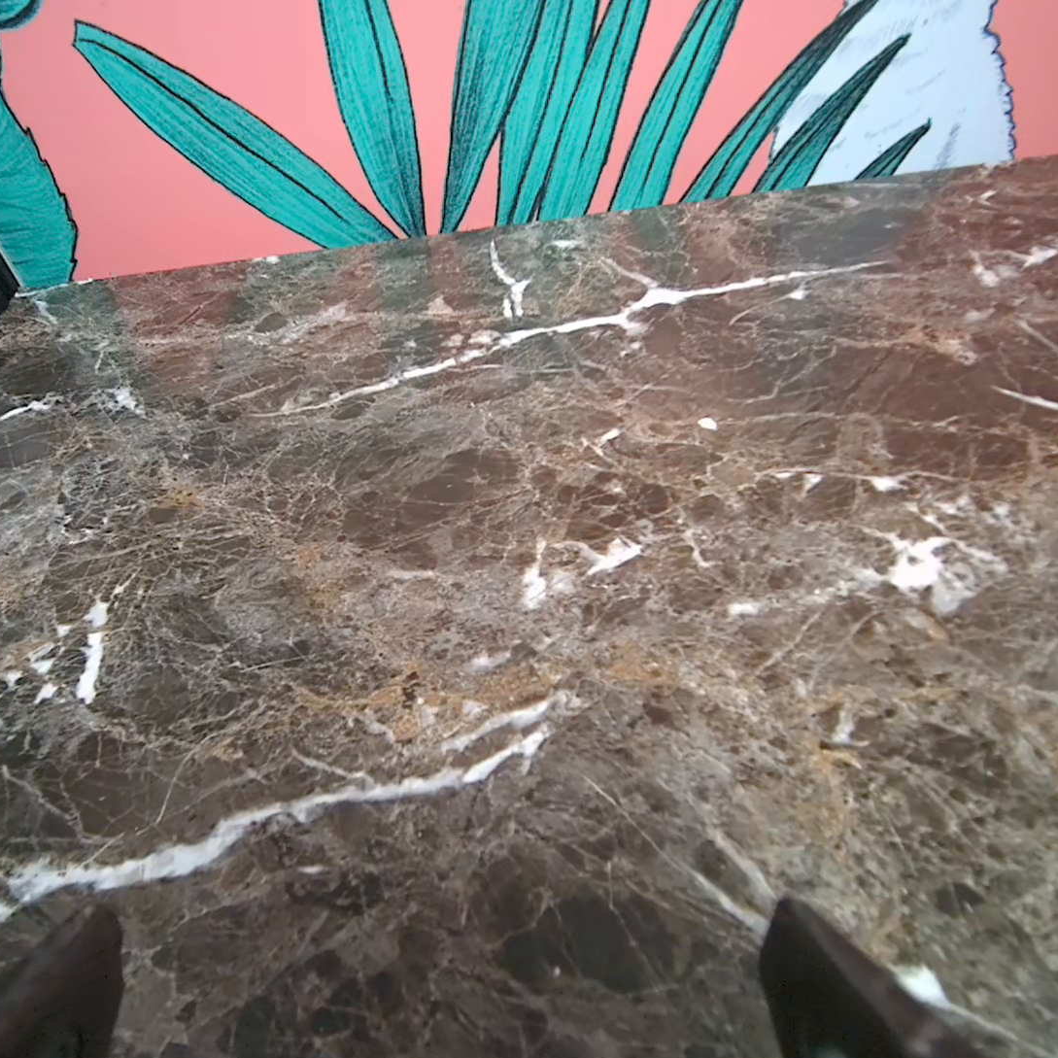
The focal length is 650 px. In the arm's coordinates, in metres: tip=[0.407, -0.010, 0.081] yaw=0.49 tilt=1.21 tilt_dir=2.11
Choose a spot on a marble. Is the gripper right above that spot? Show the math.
Marble: pixel (430, 613)
Where the gripper would land: (469, 1030)
Gap right in the picture: about -0.007 m
Gap up in the picture: about 0.106 m
Picture right, in the arm's axes = (cos(yaw), sin(yaw)) = (cos(0.49), sin(0.49)) = (0.882, 0.471)
Picture up, in the arm's axes = (-sin(yaw), cos(yaw)) = (-0.471, 0.882)
Move = gap right * picture right + gap up * picture up = -0.007 * (0.882, 0.471) + 0.106 * (-0.471, 0.882) = (-0.056, 0.090) m
Target = tip + move = (0.407, -0.010) + (-0.056, 0.090) = (0.351, 0.080) m
Distance to move = sqrt((-0.056)^2 + 0.090^2) = 0.106 m
Lined up (within 0.02 m)? 0.106 >= 0.02, so no
